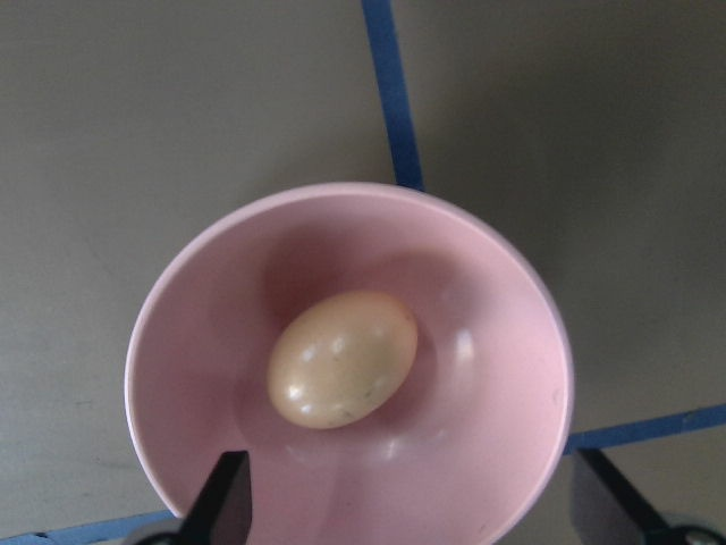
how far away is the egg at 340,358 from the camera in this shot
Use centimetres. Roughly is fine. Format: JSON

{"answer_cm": 18}

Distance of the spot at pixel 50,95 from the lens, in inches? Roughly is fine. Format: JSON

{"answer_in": 7}

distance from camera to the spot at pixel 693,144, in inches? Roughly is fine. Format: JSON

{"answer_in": 8}

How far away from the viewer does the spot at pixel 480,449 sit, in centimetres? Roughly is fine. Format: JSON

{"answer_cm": 19}

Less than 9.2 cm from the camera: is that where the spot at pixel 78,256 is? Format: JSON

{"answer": false}

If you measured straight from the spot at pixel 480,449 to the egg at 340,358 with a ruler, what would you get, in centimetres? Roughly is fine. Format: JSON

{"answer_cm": 6}

